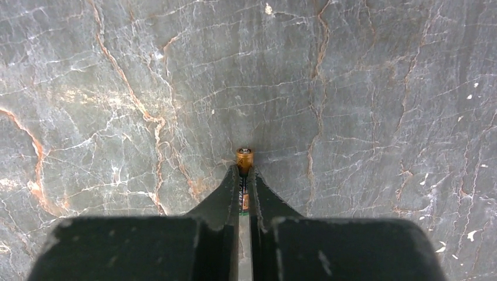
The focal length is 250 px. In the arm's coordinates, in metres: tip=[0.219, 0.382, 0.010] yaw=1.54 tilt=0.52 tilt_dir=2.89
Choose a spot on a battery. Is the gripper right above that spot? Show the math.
Battery: at (244, 154)
Where the gripper would land: (243, 166)
Gap right in the image ≈ 0.000 m
Gap up in the image ≈ 0.010 m
Image right, in the arm's axes = (cos(yaw), sin(yaw)) = (cos(1.54), sin(1.54)) = (0.031, 1.000)
Image up, in the arm's axes = (-sin(yaw), cos(yaw)) = (-1.000, 0.031)
Move = gap right × image right + gap up × image up = 0.000 × (0.031, 1.000) + 0.010 × (-1.000, 0.031) = (-0.010, 0.000) m
Goal = tip + move = (0.219, 0.382) + (-0.010, 0.000) = (0.209, 0.382) m
Length of the move = √((-0.010)² + 0.000²) = 0.010 m
Lined up (within 0.02 m)? 0.010 < 0.02, so yes
